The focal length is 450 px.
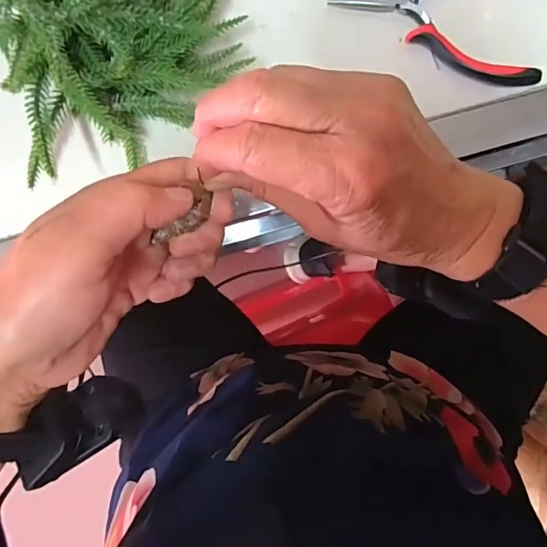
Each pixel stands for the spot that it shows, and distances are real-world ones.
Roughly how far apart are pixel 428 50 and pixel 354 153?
179 millimetres

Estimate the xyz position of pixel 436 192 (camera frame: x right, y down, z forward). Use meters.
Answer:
(0.067, -0.033, 0.180)

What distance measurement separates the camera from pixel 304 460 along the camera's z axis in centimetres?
29.0

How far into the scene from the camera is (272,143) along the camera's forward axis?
16.7cm

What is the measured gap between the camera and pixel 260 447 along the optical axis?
29.8 centimetres

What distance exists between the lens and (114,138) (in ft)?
0.964

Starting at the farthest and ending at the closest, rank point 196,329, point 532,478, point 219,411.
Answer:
point 532,478, point 196,329, point 219,411

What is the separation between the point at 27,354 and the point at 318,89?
0.489 feet

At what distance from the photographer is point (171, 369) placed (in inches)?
18.81

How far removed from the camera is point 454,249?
19.7cm

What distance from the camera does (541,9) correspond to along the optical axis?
279mm

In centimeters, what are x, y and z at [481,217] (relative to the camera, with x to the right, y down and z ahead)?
(9.3, -2.5, 19.4)

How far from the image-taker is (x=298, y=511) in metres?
0.274

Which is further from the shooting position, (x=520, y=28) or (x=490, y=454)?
(x=490, y=454)

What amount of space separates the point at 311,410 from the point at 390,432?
5.4cm

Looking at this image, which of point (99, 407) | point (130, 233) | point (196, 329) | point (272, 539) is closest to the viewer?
point (130, 233)

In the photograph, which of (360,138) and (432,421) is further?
(432,421)

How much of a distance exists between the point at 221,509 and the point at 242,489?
1.6 centimetres

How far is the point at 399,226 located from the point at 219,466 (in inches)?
7.81

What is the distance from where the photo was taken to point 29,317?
173 millimetres

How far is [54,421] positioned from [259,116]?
6.98 inches

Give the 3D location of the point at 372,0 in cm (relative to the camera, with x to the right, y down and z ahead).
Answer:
(6.5, -17.6, 28.0)

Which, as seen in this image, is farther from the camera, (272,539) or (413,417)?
(413,417)
